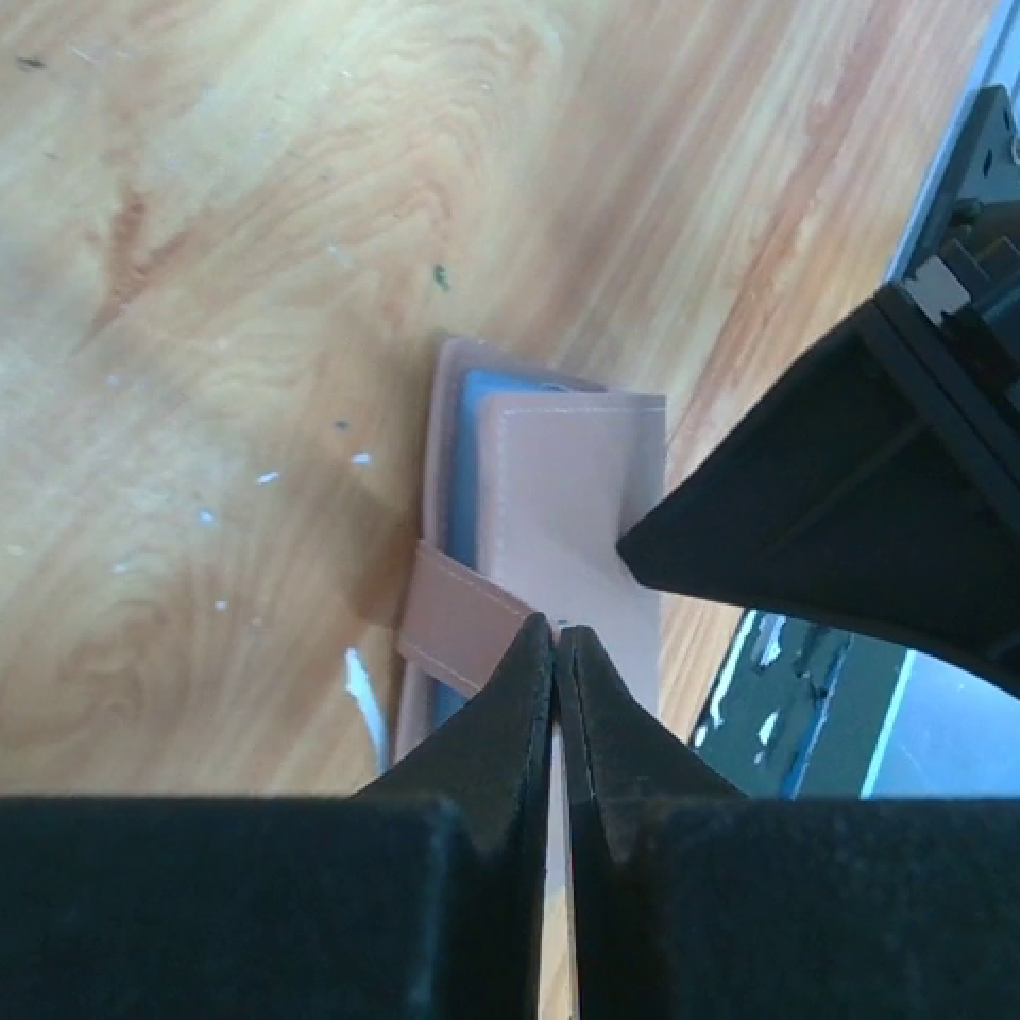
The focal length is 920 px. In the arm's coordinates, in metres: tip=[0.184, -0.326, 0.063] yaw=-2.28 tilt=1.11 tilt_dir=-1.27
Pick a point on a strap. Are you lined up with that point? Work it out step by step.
Strap: pixel (466, 615)
Going straight down, the gripper lands at: (359, 603)
Error right in the image ≈ 0.008 m
Error up in the image ≈ -0.001 m
Image right, in the arm's axes = (cos(yaw), sin(yaw)) = (cos(-2.28), sin(-2.28)) = (-0.651, -0.759)
Image up, in the arm's axes = (-sin(yaw), cos(yaw)) = (0.759, -0.651)
Move = error right × image right + error up × image up = 0.008 × (-0.651, -0.759) + (-0.001) × (0.759, -0.651) = (-0.006, -0.005) m
Goal = tip + move = (0.184, -0.326) + (-0.006, -0.005) = (0.178, -0.331) m
Length of the move = √((-0.006)² + (-0.005)²) = 0.008 m
Lined up (within 0.02 m)? 0.008 < 0.02, so yes
